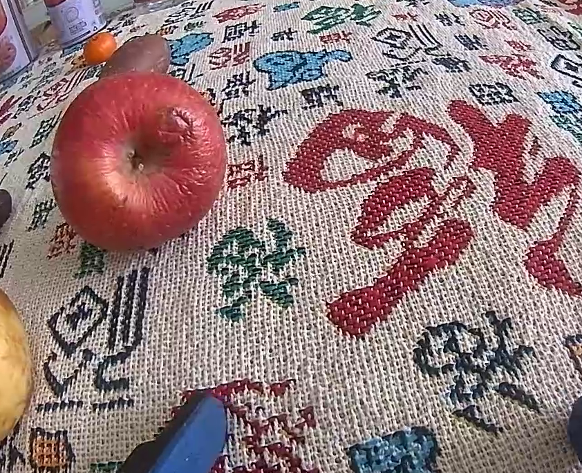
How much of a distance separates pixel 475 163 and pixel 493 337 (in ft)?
0.265

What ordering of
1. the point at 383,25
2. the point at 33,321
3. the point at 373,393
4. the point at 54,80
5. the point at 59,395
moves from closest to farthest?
the point at 373,393, the point at 59,395, the point at 33,321, the point at 383,25, the point at 54,80

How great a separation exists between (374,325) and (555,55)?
22.1 cm

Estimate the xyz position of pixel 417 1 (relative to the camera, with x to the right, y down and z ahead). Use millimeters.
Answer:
(92, -198, 303)

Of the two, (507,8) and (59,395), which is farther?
(507,8)

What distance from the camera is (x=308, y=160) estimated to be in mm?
181

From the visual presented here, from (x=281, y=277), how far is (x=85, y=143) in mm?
81

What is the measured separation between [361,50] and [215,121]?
5.70 inches

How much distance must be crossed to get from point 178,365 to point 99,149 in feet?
0.240

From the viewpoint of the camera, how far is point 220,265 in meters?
0.152

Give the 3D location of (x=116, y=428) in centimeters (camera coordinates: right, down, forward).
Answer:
(-5.9, 5.8, 11.8)

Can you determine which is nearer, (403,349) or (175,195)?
(403,349)

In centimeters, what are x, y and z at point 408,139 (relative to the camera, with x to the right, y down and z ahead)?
(5.0, -4.4, 18.0)

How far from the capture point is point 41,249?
0.607 feet

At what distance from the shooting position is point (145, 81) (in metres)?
0.134

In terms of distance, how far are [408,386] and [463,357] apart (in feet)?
0.060

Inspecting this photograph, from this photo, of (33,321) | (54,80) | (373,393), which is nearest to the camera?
(373,393)

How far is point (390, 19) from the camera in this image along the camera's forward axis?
277 millimetres

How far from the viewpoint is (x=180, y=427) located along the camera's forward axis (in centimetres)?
9.3

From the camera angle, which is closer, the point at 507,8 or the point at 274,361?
the point at 274,361

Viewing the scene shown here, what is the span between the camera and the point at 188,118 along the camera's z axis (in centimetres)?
13.7

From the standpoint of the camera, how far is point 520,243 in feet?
0.430

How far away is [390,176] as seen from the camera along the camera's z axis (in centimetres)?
16.5
